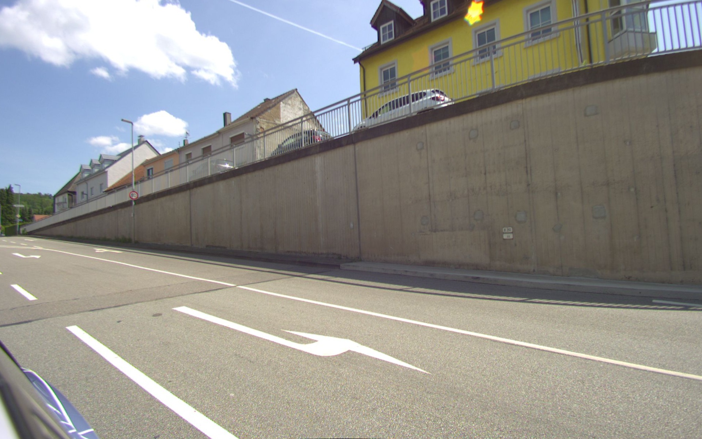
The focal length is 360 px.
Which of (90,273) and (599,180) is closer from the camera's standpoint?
(599,180)

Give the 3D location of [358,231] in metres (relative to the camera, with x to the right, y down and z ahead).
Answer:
(0.45, 0.41, 12.13)

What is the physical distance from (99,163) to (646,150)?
61379 mm

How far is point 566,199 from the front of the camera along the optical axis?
330 inches

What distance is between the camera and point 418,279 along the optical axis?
901 cm

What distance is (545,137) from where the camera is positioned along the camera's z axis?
8632 mm

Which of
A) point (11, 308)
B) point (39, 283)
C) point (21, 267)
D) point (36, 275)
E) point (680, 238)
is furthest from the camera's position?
point (21, 267)

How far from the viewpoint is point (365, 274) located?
10.0 m

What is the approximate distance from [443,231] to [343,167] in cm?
420

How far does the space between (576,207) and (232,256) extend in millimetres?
12191

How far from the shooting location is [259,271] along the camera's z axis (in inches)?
433

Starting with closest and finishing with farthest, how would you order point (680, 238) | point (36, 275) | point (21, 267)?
1. point (680, 238)
2. point (36, 275)
3. point (21, 267)

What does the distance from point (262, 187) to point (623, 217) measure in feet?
41.0

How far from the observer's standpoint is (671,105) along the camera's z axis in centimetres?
769

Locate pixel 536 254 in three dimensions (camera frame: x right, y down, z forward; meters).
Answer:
(4.56, 0.85, 8.69)

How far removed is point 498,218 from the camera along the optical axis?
364 inches

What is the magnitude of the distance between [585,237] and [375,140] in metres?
6.37

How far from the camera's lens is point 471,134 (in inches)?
383

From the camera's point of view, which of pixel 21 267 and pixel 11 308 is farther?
pixel 21 267

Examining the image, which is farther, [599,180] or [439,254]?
[439,254]

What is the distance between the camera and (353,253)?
12.3 meters

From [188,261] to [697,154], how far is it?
15442mm

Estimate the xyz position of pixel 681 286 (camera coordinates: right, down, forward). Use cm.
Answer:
(653, 129, 709)
